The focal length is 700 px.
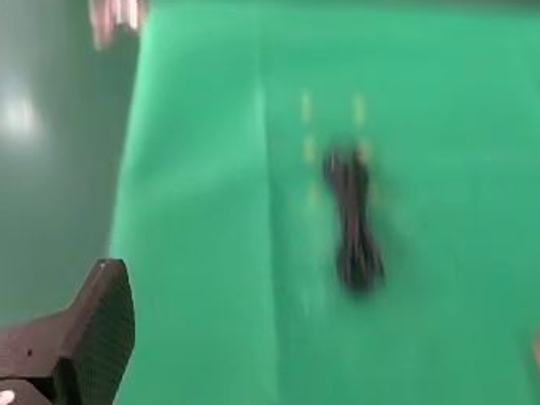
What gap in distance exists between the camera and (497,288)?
63.4cm

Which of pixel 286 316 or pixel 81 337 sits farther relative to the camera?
pixel 286 316

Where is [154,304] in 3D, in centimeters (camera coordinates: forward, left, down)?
(58.3, 9.6, 8.6)

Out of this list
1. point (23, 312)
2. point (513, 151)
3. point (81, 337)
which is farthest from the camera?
point (513, 151)

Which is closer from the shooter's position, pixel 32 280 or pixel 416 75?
pixel 32 280

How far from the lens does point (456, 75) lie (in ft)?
2.717

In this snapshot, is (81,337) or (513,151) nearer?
(81,337)

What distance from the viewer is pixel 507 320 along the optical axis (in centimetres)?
61.2

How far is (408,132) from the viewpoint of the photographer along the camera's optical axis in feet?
2.471

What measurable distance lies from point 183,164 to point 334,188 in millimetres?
150

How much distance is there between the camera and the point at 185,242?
0.628m

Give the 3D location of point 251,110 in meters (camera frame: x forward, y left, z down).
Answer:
(0.748, 0.019, -0.098)

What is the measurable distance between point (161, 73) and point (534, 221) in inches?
16.73

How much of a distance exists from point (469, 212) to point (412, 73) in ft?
0.689

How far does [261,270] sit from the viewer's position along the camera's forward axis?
61.7 centimetres

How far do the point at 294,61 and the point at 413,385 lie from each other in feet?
1.344

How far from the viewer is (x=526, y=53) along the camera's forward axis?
873mm

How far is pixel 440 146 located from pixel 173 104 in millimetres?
288

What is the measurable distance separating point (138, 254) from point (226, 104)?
21.4 cm

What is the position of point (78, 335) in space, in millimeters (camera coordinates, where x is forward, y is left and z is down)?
(116, 32, 22)

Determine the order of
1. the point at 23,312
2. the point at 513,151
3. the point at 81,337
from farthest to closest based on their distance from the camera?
the point at 513,151
the point at 23,312
the point at 81,337

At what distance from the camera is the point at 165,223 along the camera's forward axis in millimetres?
638

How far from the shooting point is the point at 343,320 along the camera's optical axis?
595mm
